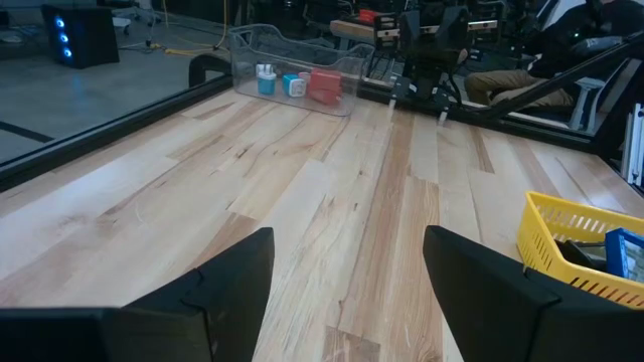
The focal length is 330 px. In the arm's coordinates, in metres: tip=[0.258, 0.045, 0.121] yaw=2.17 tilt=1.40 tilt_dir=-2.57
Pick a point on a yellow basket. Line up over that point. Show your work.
Yellow basket: at (561, 220)
Going straight down, the gripper lands: below the image
Error right in the image: about 0.253 m
Error up in the image: about 0.187 m
Image right, in the arm's axes = (cos(yaw), sin(yaw)) = (cos(2.17), sin(2.17)) = (-0.564, 0.826)
Image up, in the arm's axes = (-sin(yaw), cos(yaw)) = (-0.826, -0.564)
Move = error right * image right + error up * image up = 0.253 * (-0.564, 0.826) + 0.187 * (-0.826, -0.564) = (-0.297, 0.104) m
New position = tip + move = (0.258, 0.045) + (-0.297, 0.104) = (-0.039, 0.149) m
Distance to move = sqrt((-0.297)^2 + 0.104^2) = 0.315 m
Lined up before moving (within 0.02 m)? 0.315 >= 0.02, so no
